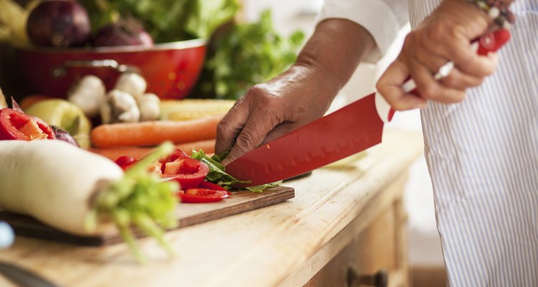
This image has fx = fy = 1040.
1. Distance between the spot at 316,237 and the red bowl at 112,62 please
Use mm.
486 millimetres
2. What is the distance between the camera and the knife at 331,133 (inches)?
41 inches
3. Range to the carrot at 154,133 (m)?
1.27 metres
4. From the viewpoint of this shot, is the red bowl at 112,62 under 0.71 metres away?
No
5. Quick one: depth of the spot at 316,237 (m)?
0.95 metres
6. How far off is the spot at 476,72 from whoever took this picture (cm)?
91 centimetres
